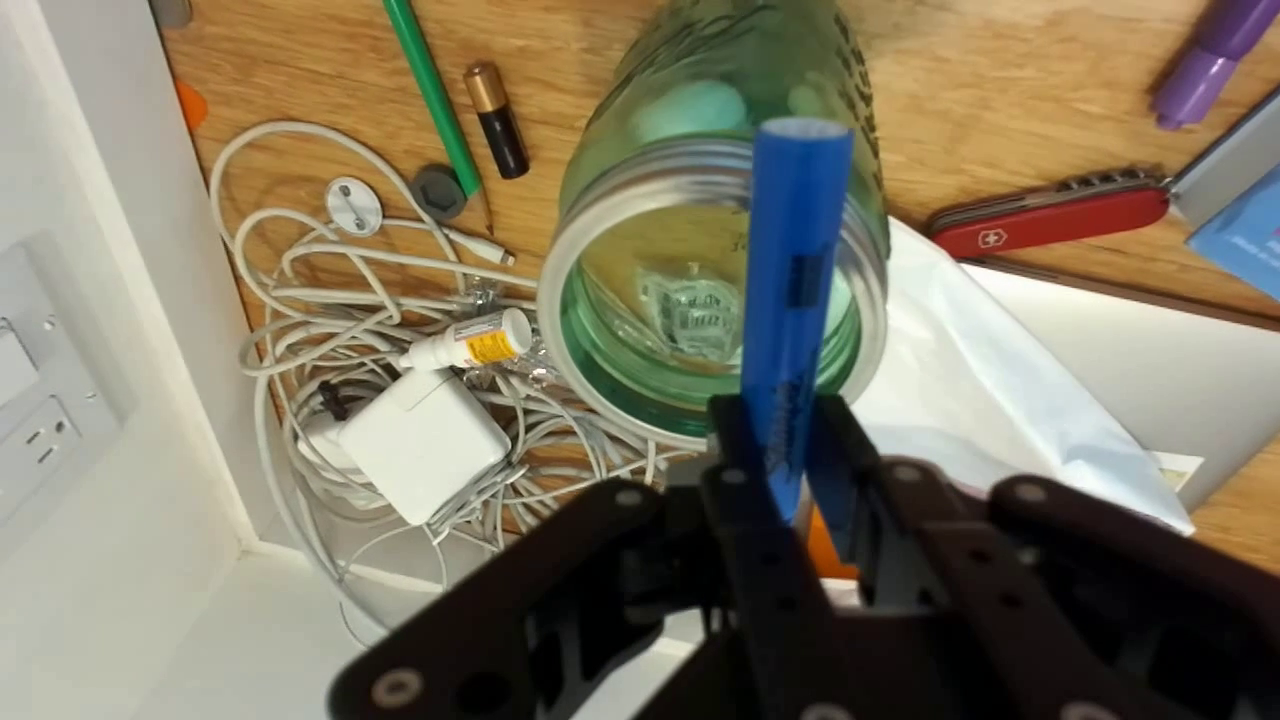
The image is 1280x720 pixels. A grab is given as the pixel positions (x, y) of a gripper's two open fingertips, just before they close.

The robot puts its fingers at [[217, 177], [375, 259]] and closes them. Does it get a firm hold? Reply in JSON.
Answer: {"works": false, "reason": "blocked"}

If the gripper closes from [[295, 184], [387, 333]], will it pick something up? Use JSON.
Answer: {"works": true}

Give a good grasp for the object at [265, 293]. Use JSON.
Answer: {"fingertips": [[309, 171], [407, 319]]}

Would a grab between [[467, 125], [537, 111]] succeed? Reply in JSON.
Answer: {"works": true}

